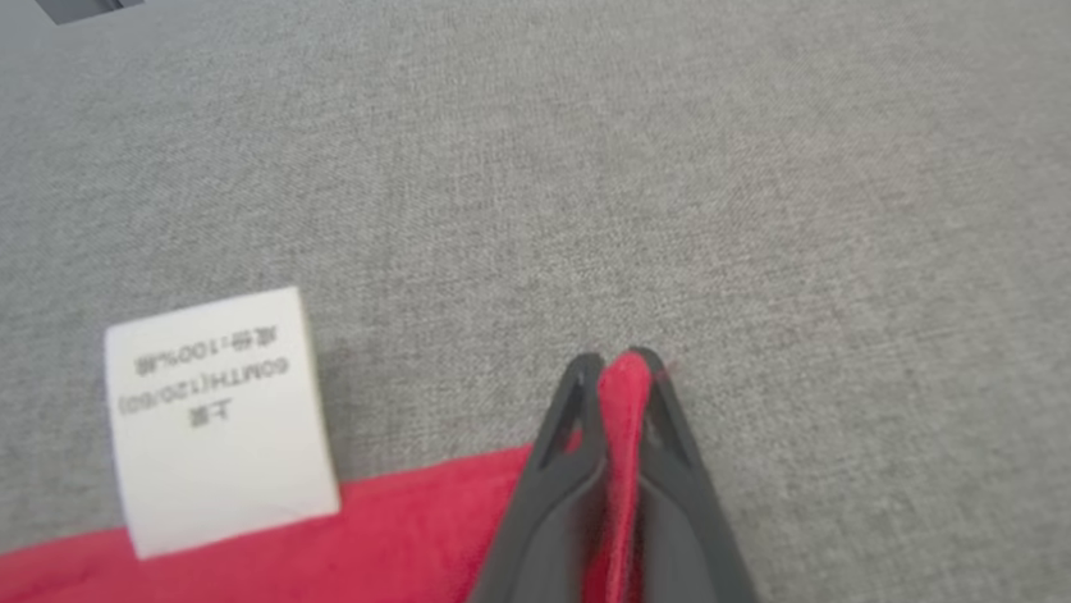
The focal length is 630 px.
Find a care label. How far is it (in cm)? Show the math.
Location: (210, 364)
Endpoints: (194, 307), (239, 534)
Size in pixels = √((239 − 194)² + (534 − 307)²) = 231 px
True size ≈ 3.0 cm
Distance from the camera = focal length × true size ÷ size in pixels = 630 × 3.0 ÷ 231 = 8.2 cm
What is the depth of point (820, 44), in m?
0.14
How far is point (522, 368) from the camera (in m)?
0.10
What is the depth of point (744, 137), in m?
0.12
